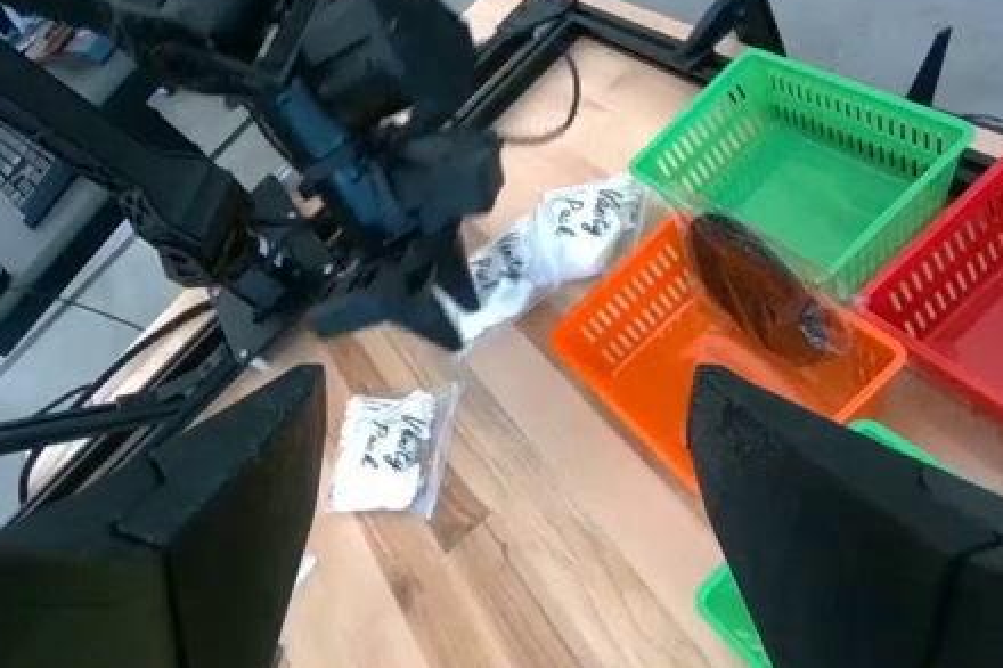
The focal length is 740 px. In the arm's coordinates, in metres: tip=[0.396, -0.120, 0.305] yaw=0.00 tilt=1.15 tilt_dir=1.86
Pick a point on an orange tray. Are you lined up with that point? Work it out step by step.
Orange tray: at (643, 334)
Spot straight below the gripper: below the picture
Error right in the picture ≈ -0.054 m
Error up in the picture ≈ 0.211 m
Picture right, in the arm's axes = (cos(yaw), sin(yaw)) = (cos(0.00), sin(0.00)) = (1.000, 0.000)
Picture up, in the arm's axes = (-sin(yaw), cos(yaw)) = (0.000, 1.000)
Move = error right × picture right + error up × picture up = -0.054 × (1.000, 0.000) + 0.211 × (0.000, 1.000) = (-0.054, 0.211) m
New position = tip + move = (0.396, -0.120) + (-0.054, 0.211) = (0.342, 0.091) m
Length of the move = √((-0.054)² + 0.211²) = 0.218 m
Lined up (within 0.02 m)? 0.218 ≥ 0.02, so no
